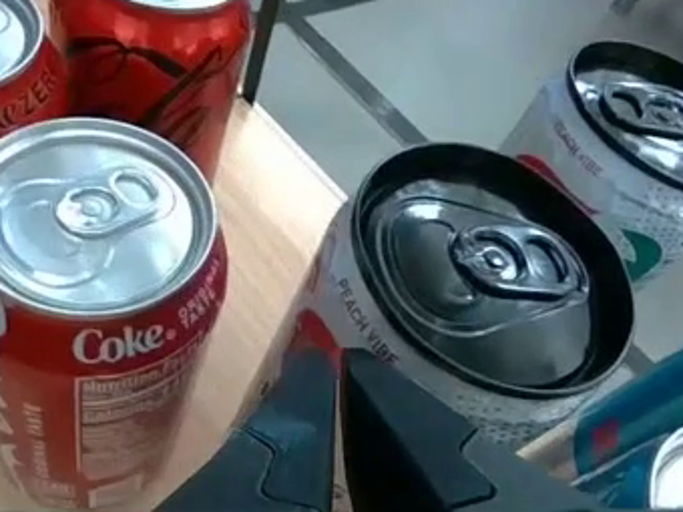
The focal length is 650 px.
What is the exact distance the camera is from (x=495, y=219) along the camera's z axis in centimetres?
13.2

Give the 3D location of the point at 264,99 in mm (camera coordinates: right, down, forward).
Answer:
(-205, -409, 1717)

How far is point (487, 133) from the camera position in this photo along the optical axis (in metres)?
1.936

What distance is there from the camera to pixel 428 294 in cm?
11.7

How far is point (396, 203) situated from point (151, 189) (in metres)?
0.056

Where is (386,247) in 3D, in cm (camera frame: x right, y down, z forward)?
(0.8, -0.1, 12.0)

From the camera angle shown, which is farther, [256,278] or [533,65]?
[533,65]

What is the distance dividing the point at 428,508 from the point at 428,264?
0.062m

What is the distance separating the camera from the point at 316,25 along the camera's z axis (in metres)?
1.986

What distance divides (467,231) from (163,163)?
0.234 feet

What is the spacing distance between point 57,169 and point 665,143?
14.3 centimetres

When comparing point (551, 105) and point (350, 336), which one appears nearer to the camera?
point (350, 336)

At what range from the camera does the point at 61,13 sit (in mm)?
191

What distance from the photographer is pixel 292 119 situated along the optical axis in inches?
67.14

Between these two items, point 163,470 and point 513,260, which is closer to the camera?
point 513,260

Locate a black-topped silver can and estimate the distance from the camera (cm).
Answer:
(483, 292), 11.9 cm

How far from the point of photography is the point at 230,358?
0.867ft

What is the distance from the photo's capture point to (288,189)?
33.2 centimetres
